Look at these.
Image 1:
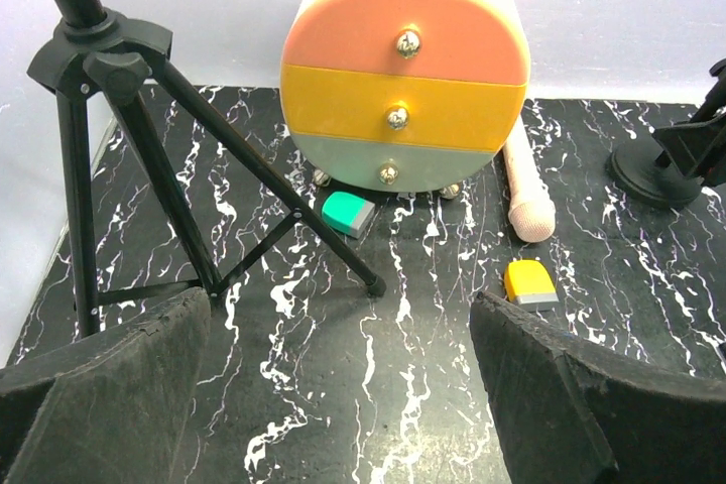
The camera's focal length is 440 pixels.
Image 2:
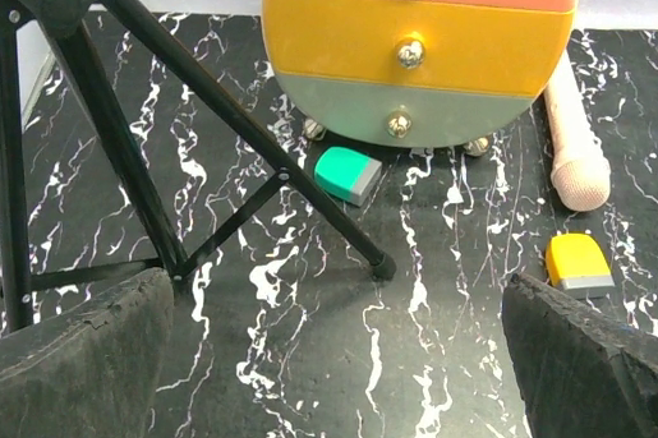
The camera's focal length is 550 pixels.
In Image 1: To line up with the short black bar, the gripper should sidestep left.
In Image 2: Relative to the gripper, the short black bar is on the left.
